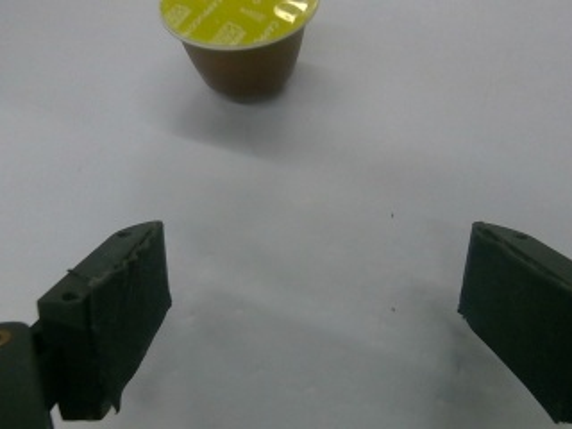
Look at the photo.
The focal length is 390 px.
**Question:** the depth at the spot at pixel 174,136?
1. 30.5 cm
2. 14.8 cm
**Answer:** 2. 14.8 cm

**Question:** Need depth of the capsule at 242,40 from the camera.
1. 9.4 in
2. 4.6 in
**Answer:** 2. 4.6 in

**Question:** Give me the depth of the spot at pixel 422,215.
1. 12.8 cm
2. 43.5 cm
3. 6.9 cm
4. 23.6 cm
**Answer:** 1. 12.8 cm

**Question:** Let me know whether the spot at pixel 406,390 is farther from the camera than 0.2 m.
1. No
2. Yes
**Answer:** 1. No

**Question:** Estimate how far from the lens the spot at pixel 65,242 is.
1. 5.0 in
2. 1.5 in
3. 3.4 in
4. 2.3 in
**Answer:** 1. 5.0 in

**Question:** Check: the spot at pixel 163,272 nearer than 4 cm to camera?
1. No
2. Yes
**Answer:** 1. No

